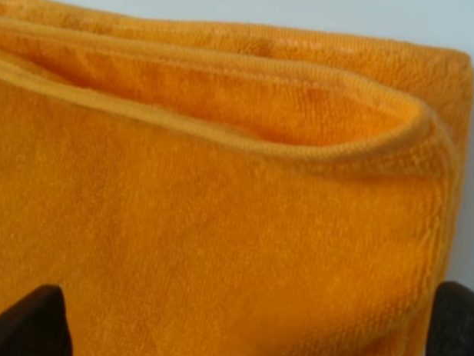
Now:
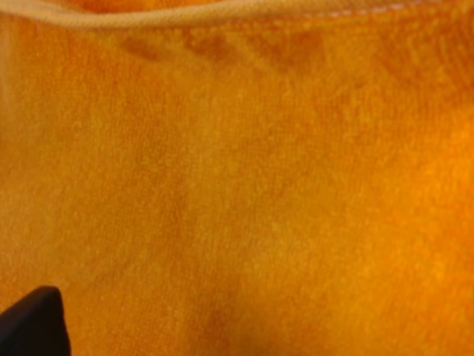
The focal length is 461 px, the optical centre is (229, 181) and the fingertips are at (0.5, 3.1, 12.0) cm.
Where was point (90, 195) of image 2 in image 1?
[28, 220]
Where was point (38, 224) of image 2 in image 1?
out of view
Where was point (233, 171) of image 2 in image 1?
[165, 206]
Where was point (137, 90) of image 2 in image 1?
[81, 133]
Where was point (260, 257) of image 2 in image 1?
[186, 274]
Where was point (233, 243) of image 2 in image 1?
[161, 263]
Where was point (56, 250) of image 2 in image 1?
out of view
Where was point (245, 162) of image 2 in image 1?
[176, 200]
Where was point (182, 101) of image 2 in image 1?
[122, 146]
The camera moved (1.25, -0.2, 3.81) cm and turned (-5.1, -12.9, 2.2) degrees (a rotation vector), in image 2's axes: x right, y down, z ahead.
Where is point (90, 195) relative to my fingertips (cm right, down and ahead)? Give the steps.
Match in image 1: (28, 220)
Lens distortion: small
Corrected for the turn = (28, 220) rotated by (5.1, 12.9, -2.2) degrees = (144, 183)
Shift in x = 144 - 90 = 54 px
Pixels from centre = 144 - 229 = -85 px
Depth = (focal length * move right - pixels from centre * move ahead) / shift = (461 * 1.25 - (-85) * 3.81) / 54 = (576.25 - (-323.85)) / 54 = 900.1 / 54 = 16.7 cm
Right of the camera = (x - centre x) * depth / focal length = (90 - 229) * 16.7 / 461 = -5.0 cm
Down from the camera = (y - centre y) * depth / focal length = (195 - 181) * 16.7 / 461 = 0.5 cm
From the fingertips = (right, down, depth) - fingertips = (-5.0, 0.5, 16.7) - (0.5, 3.1, 12.0) = (-5.5, -2.6, 4.7) cm
Would the fingertips close on that exact spot? no
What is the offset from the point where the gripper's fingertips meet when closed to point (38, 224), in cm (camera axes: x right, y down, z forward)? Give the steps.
Match in image 1: out of view, so can't triangulate
Depth by eye: about 17.3 cm
Right of the camera = (x - centre x) * depth / focal length = (38 - 229) * 17.3 / 461 = -7.2 cm
Down from the camera = (y - centre y) * depth / focal length = (224 - 181) * 17.3 / 461 = 1.6 cm
From the fingertips = (right, down, depth) - fingertips = (-7.2, 1.6, 17.3) - (0.5, 3.1, 12.0) = (-7.7, -1.5, 5.3) cm
Would the fingertips close on that exact spot? no
